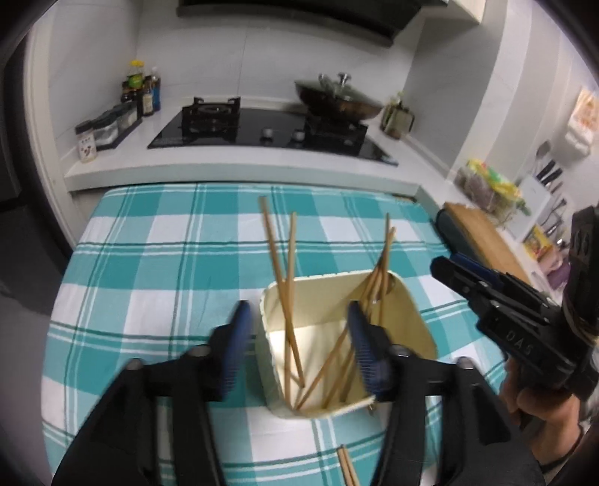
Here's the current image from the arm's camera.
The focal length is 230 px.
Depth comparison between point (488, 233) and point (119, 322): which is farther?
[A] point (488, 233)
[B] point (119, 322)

A

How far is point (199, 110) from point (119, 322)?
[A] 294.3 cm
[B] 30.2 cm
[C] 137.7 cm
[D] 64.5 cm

D

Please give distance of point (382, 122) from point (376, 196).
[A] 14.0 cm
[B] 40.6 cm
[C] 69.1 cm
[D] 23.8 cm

C

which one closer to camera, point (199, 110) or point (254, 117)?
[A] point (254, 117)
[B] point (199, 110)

B

